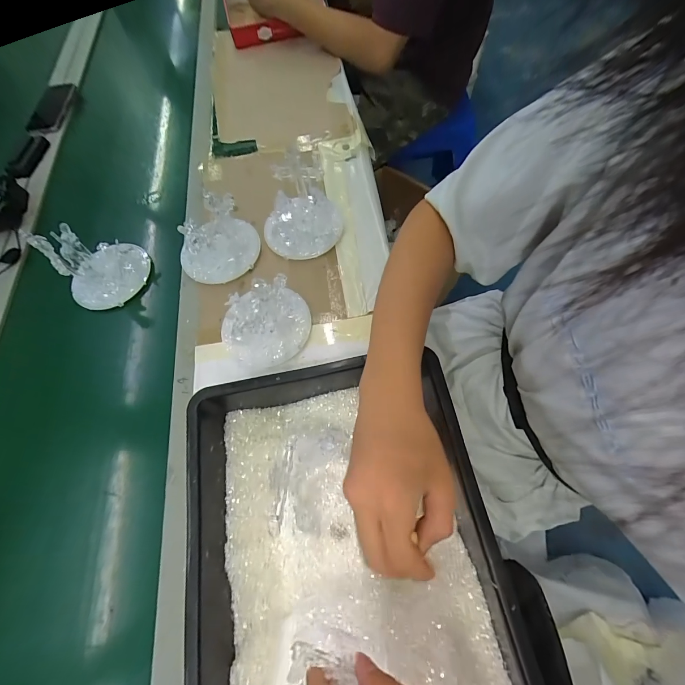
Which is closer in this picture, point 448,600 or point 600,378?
point 600,378

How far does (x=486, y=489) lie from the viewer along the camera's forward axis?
451mm

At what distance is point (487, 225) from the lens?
30.9cm

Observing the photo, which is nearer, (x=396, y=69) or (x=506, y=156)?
(x=506, y=156)

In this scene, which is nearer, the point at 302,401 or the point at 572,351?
the point at 572,351

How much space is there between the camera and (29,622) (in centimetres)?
55.4

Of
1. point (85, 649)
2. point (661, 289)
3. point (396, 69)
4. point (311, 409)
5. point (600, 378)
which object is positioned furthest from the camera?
point (396, 69)

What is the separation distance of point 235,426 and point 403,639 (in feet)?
0.872

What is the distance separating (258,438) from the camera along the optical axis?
1.288 ft

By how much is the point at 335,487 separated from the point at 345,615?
110mm

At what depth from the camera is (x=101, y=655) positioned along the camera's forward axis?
616mm

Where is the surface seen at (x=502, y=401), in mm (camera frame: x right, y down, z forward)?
(216, 79, 436)

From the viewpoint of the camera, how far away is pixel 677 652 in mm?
656

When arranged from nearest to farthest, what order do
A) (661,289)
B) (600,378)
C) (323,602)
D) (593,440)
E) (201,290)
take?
(661,289)
(600,378)
(593,440)
(323,602)
(201,290)

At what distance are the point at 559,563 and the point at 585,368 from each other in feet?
2.716

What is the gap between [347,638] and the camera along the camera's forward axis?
0.962 feet

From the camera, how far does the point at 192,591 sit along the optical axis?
285 millimetres

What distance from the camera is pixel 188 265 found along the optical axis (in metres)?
0.515

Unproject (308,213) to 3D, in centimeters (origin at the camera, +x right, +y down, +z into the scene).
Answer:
(-5.8, -21.9, 54.8)

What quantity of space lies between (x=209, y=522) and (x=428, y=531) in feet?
0.776

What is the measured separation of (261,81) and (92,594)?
1.167m

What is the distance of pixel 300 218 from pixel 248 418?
336 mm

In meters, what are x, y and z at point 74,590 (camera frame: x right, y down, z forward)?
(-0.518, 0.480, 0.625)
